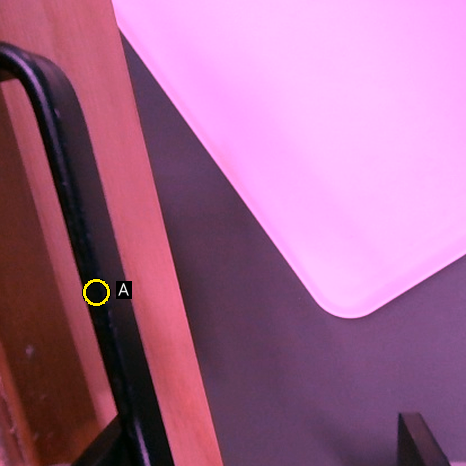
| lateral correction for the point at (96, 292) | left: 0.045 m |
